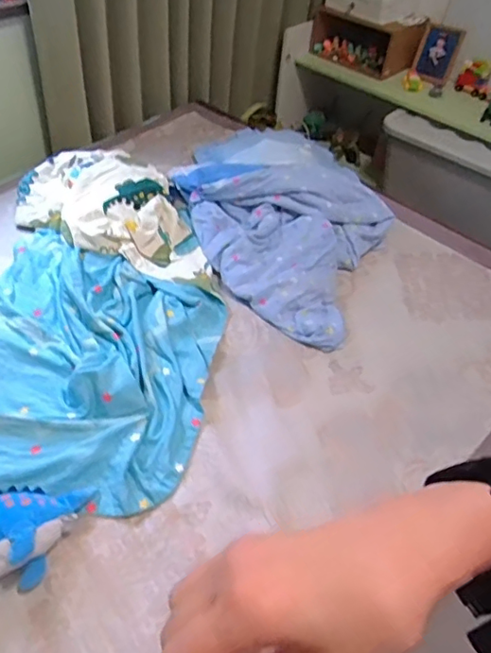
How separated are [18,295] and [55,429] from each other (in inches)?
14.41

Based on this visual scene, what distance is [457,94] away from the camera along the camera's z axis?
2099mm

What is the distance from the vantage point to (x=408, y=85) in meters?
2.116

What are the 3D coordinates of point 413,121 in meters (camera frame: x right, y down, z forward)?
(0.614, -0.753, 2.035)

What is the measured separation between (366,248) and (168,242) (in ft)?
1.654

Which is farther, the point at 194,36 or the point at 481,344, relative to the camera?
the point at 194,36

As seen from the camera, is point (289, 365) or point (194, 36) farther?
point (194, 36)

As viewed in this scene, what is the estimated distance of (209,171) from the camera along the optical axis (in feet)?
4.884

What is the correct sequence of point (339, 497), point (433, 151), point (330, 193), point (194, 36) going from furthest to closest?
point (433, 151)
point (194, 36)
point (330, 193)
point (339, 497)

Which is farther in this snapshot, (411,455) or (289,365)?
(289,365)

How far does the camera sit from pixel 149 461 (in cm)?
100.3

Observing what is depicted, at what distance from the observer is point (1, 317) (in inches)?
46.19

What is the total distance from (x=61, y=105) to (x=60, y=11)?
0.887ft

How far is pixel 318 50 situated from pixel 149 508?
204.0cm

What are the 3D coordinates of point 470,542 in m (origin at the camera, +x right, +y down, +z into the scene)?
(0.102, 0.099, 0.265)

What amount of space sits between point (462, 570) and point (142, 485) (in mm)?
791

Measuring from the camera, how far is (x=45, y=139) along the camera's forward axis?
172.4cm

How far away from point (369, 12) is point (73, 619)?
7.395 feet

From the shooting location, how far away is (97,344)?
44.97 inches

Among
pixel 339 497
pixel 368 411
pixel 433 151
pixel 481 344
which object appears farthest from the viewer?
pixel 433 151

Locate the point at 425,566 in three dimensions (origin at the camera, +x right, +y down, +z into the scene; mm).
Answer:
(77, 103, 249)

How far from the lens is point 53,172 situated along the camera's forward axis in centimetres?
144.5

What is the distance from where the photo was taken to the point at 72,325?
1.176 metres
